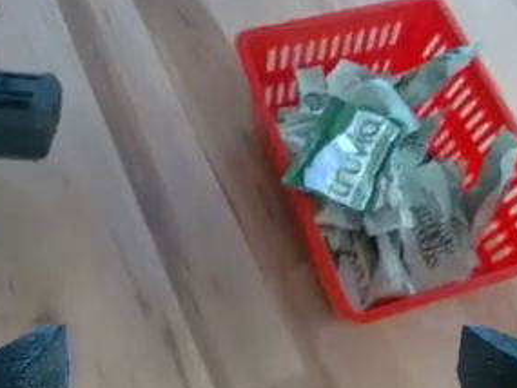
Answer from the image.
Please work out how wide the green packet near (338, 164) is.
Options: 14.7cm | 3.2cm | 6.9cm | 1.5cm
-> 3.2cm
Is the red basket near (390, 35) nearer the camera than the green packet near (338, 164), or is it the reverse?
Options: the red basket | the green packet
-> the green packet
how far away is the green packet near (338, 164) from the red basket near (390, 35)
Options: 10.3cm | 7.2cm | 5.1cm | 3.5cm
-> 10.3cm
